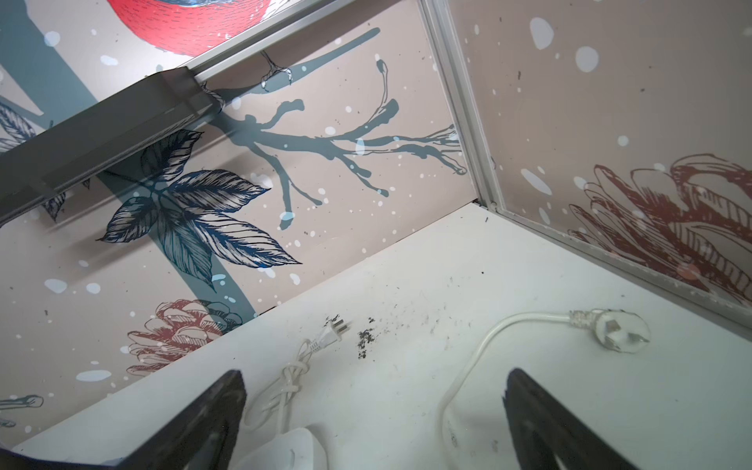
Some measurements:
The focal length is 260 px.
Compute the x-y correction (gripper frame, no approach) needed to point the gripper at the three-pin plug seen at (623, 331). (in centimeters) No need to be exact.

The gripper should go 20 centimeters right and 7 centimeters down.

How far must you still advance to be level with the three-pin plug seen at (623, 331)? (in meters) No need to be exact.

About 0.09 meters along the axis.

